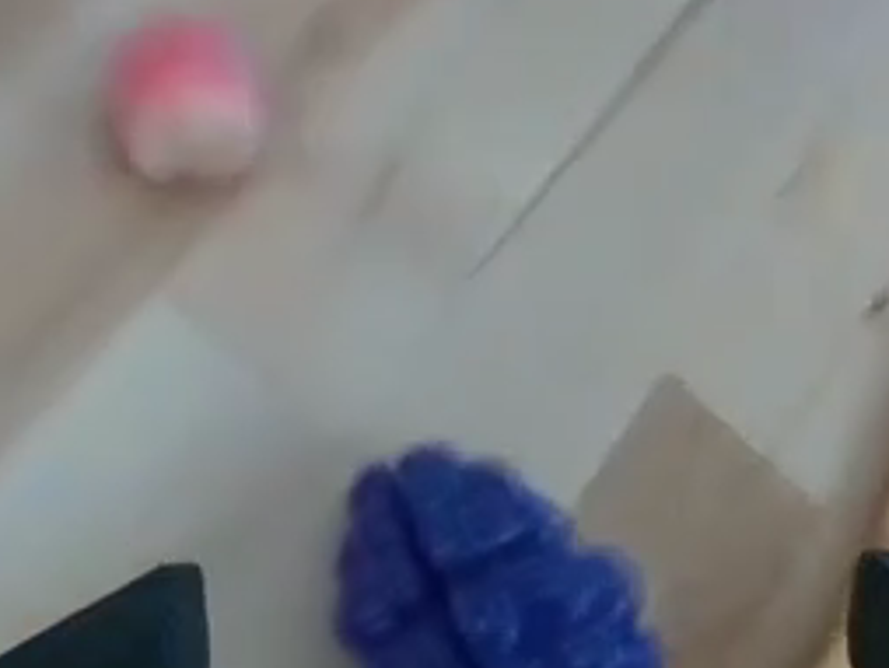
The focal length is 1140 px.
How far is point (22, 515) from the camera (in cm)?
19.0
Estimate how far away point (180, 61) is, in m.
0.187
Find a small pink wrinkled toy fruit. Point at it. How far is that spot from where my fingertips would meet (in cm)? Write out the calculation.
Where the fingertips would meet: at (526, 609), depth ~ 11.0 cm
Small pink wrinkled toy fruit: at (180, 82), depth ~ 18.7 cm
Ahead = object depth - fingertip depth = 18.7 - 11.0 = 7.7 cm
Right of the fingertips ~ -5.0 cm
Down from the fingertips ~ -7.3 cm
Straight-line distance = sqrt(ahead**2 + right**2 + down**2) = sqrt(7.7**2 + (-5.0)**2 + (-7.3)**2) = 11.7 cm
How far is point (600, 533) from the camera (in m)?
0.224
